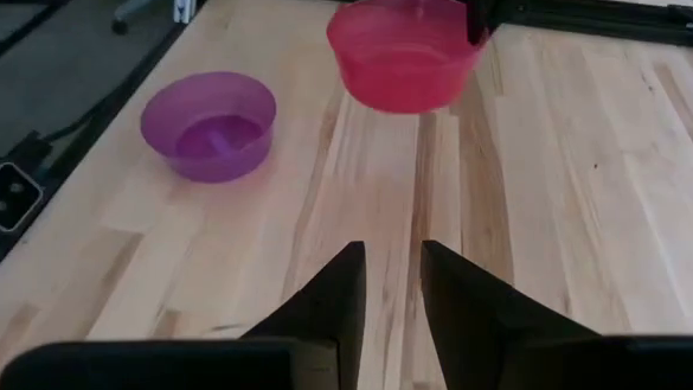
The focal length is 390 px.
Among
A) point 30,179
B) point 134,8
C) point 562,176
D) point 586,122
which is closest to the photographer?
point 30,179

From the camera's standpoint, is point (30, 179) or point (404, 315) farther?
point (30, 179)

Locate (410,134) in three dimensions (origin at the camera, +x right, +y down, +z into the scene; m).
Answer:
(0.070, -0.065, 0.414)

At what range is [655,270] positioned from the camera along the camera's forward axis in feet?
1.059

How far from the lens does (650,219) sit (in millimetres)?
355

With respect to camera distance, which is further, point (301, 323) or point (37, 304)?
point (37, 304)

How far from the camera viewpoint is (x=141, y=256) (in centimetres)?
32.0

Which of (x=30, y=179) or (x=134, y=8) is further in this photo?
(x=134, y=8)

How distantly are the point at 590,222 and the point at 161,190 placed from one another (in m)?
0.401

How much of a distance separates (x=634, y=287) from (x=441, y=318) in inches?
12.62

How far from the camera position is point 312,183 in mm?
371

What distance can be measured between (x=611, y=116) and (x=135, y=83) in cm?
56.2

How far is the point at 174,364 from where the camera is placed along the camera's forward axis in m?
0.036

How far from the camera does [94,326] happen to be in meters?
0.286

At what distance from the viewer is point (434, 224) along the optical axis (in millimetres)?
346

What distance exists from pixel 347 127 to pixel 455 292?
35.4cm

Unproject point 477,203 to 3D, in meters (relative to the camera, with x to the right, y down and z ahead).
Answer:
(0.125, 0.008, 0.361)

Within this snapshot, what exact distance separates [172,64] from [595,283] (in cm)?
51.0

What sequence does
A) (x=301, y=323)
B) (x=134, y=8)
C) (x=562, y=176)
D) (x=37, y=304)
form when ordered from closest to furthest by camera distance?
(x=301, y=323) < (x=37, y=304) < (x=562, y=176) < (x=134, y=8)

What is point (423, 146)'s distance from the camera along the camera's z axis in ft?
1.324

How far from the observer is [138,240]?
32.9cm

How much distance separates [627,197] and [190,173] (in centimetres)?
42.1

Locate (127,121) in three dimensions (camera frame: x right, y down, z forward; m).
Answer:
(-0.231, -0.078, 0.413)
